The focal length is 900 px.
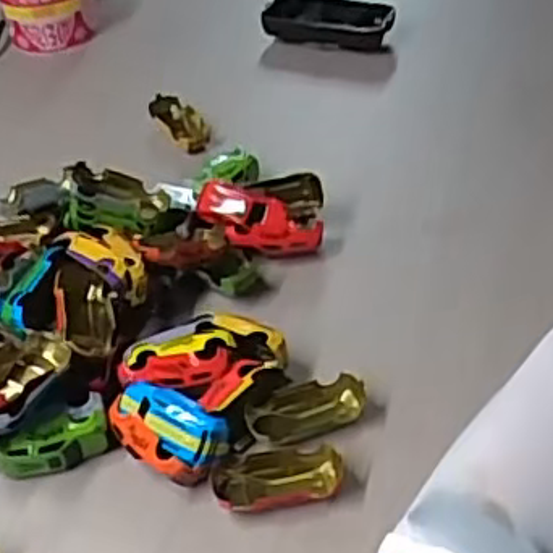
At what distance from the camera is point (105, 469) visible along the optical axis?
0.467 metres

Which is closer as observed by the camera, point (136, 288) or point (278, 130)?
point (136, 288)

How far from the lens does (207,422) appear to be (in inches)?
17.60

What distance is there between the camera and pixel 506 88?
798mm

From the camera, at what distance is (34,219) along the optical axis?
60.2cm

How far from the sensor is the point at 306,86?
70.9cm

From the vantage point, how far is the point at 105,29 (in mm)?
767

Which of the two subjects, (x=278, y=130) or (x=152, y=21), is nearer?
(x=278, y=130)

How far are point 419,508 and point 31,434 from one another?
0.707 feet

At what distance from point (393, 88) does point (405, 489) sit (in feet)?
1.234

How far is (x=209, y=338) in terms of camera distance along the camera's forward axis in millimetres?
494

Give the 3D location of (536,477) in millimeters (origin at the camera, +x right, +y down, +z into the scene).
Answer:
(101, 78, 350)

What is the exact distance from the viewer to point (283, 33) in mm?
723

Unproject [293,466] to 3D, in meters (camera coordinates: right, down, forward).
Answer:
(0.009, 0.097, 0.454)

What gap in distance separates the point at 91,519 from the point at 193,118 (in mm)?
341

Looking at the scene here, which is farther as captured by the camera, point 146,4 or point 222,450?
point 146,4

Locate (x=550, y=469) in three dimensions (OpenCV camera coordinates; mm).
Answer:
(106, 75, 351)

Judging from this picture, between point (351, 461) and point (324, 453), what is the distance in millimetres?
16

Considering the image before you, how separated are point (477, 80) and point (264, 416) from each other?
0.417 m

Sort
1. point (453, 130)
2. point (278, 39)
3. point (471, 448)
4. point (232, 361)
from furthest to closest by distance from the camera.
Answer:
point (453, 130) > point (278, 39) > point (232, 361) > point (471, 448)

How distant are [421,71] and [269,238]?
25.2cm

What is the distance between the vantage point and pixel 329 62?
70.5 centimetres

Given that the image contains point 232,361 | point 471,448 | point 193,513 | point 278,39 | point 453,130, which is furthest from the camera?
point 453,130
